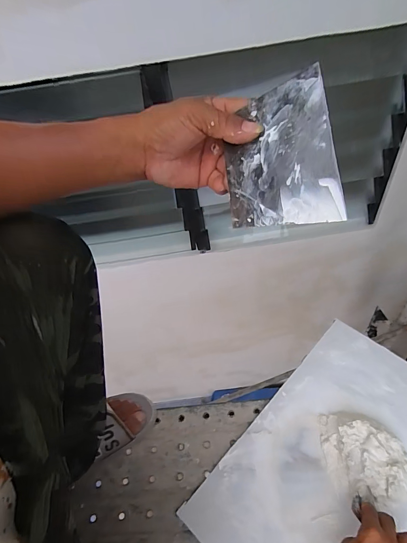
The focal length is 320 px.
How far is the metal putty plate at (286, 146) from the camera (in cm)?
28.3
